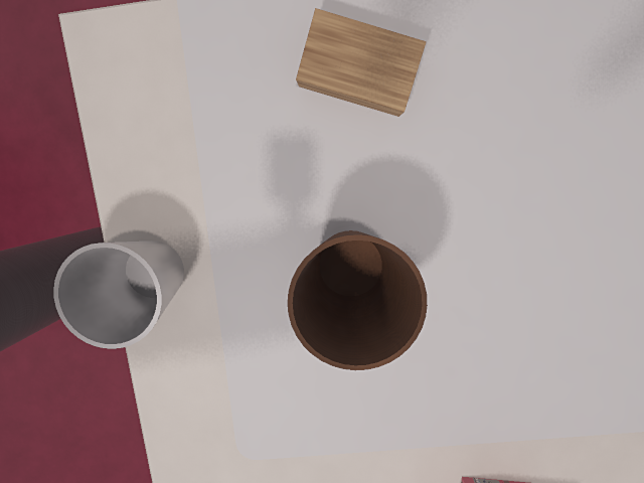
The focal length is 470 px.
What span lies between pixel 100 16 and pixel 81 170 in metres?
0.96

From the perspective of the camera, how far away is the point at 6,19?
115.7cm

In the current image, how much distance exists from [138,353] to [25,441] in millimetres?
1238

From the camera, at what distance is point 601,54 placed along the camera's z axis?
0.35 meters

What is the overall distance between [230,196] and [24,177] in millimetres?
1096

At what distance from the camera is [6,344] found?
0.42m

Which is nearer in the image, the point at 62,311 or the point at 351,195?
the point at 62,311

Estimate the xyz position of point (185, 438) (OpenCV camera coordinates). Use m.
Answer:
(-0.117, 0.168, 0.406)

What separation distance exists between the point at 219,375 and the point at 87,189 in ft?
3.27

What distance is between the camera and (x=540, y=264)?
14.67 inches

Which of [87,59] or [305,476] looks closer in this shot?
[87,59]

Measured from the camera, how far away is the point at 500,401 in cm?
39.0

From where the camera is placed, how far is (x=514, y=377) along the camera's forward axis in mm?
387

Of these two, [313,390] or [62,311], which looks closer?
[62,311]

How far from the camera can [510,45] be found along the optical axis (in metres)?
0.35

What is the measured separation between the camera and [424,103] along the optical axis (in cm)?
35.7

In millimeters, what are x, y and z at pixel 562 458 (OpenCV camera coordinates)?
(203, 183, 399)
